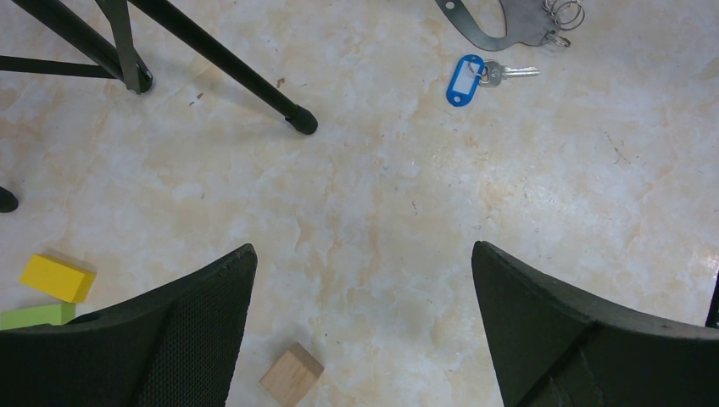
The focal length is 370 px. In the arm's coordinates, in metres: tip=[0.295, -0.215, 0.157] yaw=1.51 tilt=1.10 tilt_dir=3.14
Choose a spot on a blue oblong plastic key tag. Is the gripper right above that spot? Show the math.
Blue oblong plastic key tag: at (465, 80)
Going straight down, the gripper lands at: (383, 268)
Error right in the picture ≈ 0.071 m
Error up in the picture ≈ 0.159 m
Picture right, in the arm's axes = (cos(yaw), sin(yaw)) = (cos(1.51), sin(1.51)) = (0.061, 0.998)
Picture up, in the arm's axes = (-sin(yaw), cos(yaw)) = (-0.998, 0.061)
Move = error right * picture right + error up * picture up = 0.071 * (0.061, 0.998) + 0.159 * (-0.998, 0.061) = (-0.154, 0.081) m
New position = tip + move = (0.295, -0.215) + (-0.154, 0.081) = (0.141, -0.134) m
Distance to move = sqrt((-0.154)^2 + 0.081^2) = 0.174 m
Lined up (within 0.02 m)? 0.174 >= 0.02, so no
